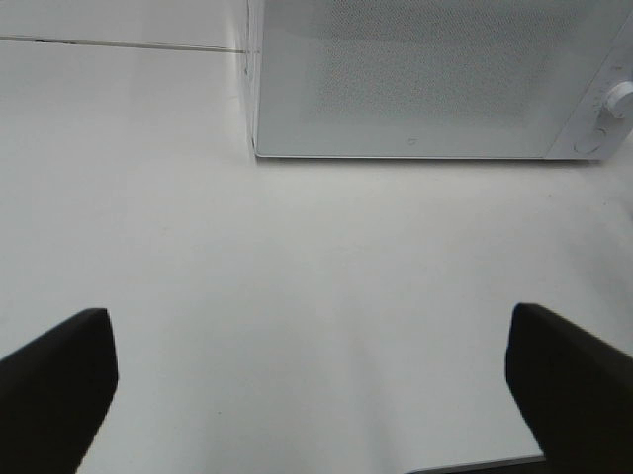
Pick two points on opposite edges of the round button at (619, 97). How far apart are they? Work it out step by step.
Real span ≈ 3.6 cm
Edges: (619, 83), (619, 118)
Apparent span = 118 - 83 = 35 px
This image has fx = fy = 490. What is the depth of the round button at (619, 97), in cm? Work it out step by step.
Distance from the camera = focal length × real span / apparent span = 490 × 3.6 / 35 = 50.4 cm
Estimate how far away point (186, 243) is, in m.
0.447
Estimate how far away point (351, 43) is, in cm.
42.8
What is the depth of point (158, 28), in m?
0.699
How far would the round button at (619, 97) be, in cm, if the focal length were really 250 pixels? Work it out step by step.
Distance from the camera = focal length × real span / apparent span = 250 × 3.6 / 35 = 25.7 cm
